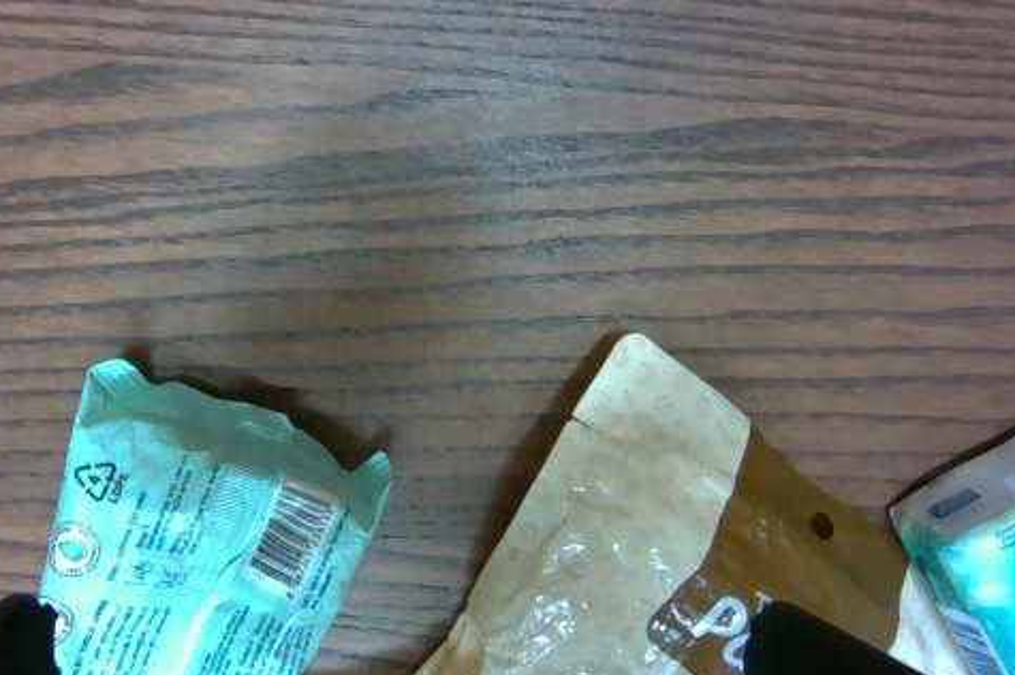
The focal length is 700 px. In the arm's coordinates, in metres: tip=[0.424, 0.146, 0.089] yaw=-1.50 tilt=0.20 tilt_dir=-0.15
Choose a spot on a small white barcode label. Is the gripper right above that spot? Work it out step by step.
Small white barcode label: pixel (306, 509)
Going straight down, the gripper lands at: (402, 431)
Offset right in the image: about -0.023 m
Offset up in the image: about -0.012 m
Image right, in the arm's axes = (cos(yaw), sin(yaw)) = (cos(-1.50), sin(-1.50)) = (0.071, -0.997)
Image up, in the arm's axes = (-sin(yaw), cos(yaw)) = (0.997, 0.071)
Move = offset right * image right + offset up * image up = -0.023 * (0.071, -0.997) + (-0.012) * (0.997, 0.071) = (-0.014, 0.022) m
Goal = tip + move = (0.424, 0.146) + (-0.014, 0.022) = (0.410, 0.168) m
Length of the move = sqrt((-0.014)^2 + 0.022^2) = 0.026 m
Lined up (within 0.02 m)? 0.026 >= 0.02, so no
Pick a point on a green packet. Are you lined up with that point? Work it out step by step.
Green packet: pixel (216, 515)
Going straight down, the gripper lands at: (402, 431)
Offset right in the image: about -0.044 m
Offset up in the image: about -0.014 m
Image right, in the arm's axes = (cos(yaw), sin(yaw)) = (cos(-1.50), sin(-1.50)) = (0.071, -0.997)
Image up, in the arm's axes = (-sin(yaw), cos(yaw)) = (0.997, 0.071)
Move = offset right * image right + offset up * image up = -0.044 * (0.071, -0.997) + (-0.014) * (0.997, 0.071) = (-0.017, 0.043) m
Goal = tip + move = (0.424, 0.146) + (-0.017, 0.043) = (0.407, 0.189) m
Length of the move = sqrt((-0.017)^2 + 0.043^2) = 0.046 m
Lined up (within 0.02 m)? 0.046 >= 0.02, so no
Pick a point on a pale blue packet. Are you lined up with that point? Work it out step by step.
Pale blue packet: pixel (1001, 524)
Going straight down, the gripper lands at: (402, 431)
Offset right in the image: about 0.146 m
Offset up in the image: about -0.014 m
Image right, in the arm's axes = (cos(yaw), sin(yaw)) = (cos(-1.50), sin(-1.50)) = (0.071, -0.997)
Image up, in the arm's axes = (-sin(yaw), cos(yaw)) = (0.997, 0.071)
Move = offset right * image right + offset up * image up = 0.146 * (0.071, -0.997) + (-0.014) * (0.997, 0.071) = (-0.004, -0.147) m
Goal = tip + move = (0.424, 0.146) + (-0.004, -0.147) = (0.420, -0.001) m
Length of the move = sqrt((-0.004)^2 + (-0.147)^2) = 0.147 m
Lined up (within 0.02 m)? 0.147 >= 0.02, so no
